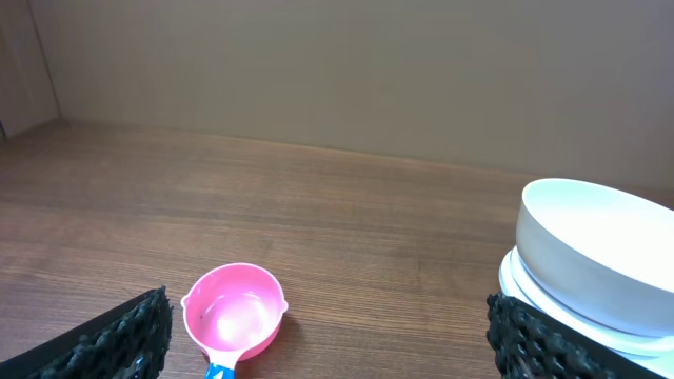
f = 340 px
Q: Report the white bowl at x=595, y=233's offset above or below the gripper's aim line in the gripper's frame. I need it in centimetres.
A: down by 13
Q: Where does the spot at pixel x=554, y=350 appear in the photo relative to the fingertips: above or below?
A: below
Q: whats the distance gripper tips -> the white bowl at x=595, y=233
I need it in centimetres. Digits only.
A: 38
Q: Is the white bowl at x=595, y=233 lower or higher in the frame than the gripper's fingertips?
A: higher
